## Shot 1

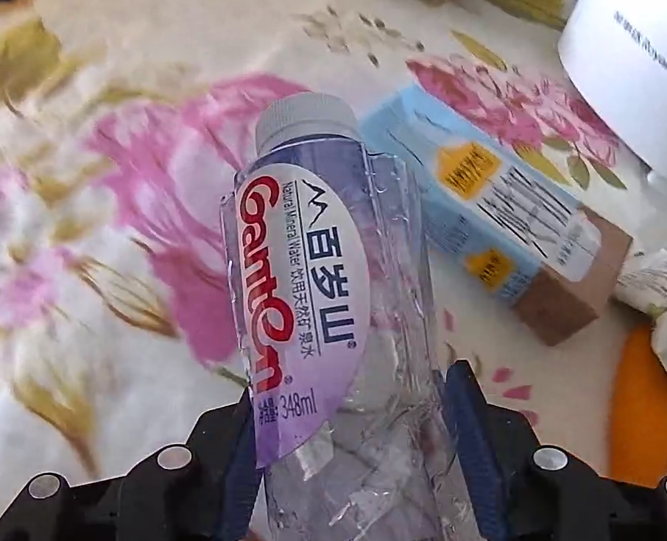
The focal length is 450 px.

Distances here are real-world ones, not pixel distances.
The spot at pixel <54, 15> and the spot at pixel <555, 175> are 36.7 cm apart.
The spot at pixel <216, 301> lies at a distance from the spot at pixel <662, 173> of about 27.2 cm.
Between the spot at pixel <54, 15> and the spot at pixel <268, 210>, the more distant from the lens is the spot at pixel <54, 15>.
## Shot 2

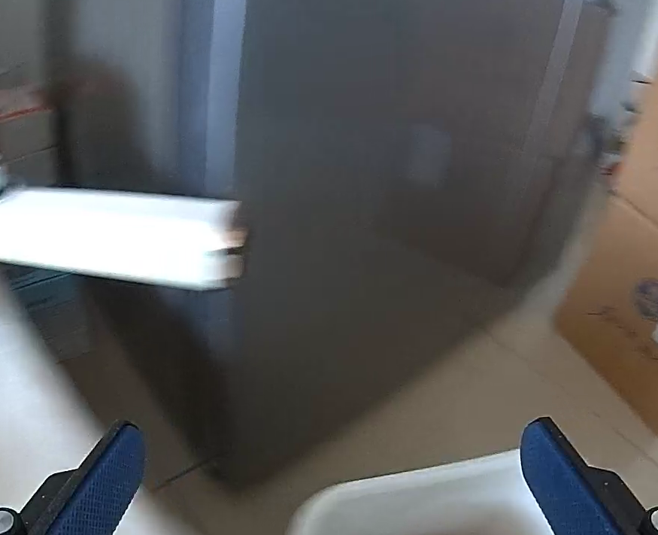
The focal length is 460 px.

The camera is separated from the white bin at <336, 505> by 25.4 cm.
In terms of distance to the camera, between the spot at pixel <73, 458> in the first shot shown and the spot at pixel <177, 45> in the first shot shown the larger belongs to the spot at pixel <177, 45> in the first shot shown.
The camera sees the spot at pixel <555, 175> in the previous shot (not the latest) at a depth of 22.7 cm.
